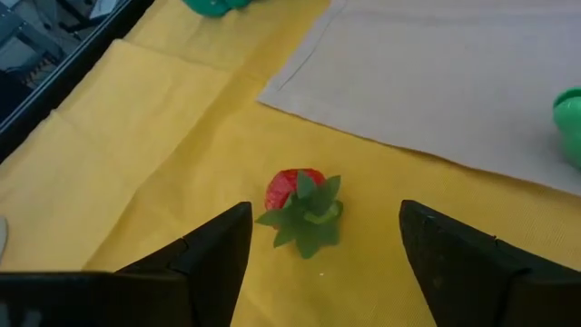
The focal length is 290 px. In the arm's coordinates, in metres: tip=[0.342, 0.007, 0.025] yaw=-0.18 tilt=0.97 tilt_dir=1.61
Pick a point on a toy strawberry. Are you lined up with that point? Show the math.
Toy strawberry: pixel (301, 203)
Spot straight below the gripper: (335, 241)
Offset right in the image ≈ -0.009 m
Offset up in the image ≈ 0.011 m
Image right, in the arm's axes = (cos(yaw), sin(yaw)) = (cos(-0.18), sin(-0.18)) = (0.984, -0.179)
Image up, in the arm's axes = (-sin(yaw), cos(yaw)) = (0.179, 0.984)
Move = offset right × image right + offset up × image up = -0.009 × (0.984, -0.179) + 0.011 × (0.179, 0.984) = (-0.007, 0.012) m
New position = tip + move = (0.342, 0.007) + (-0.007, 0.012) = (0.335, 0.019) m
Distance to move = √((-0.007)² + 0.012²) = 0.014 m
Lined up (within 0.02 m)? 0.014 < 0.02, so yes
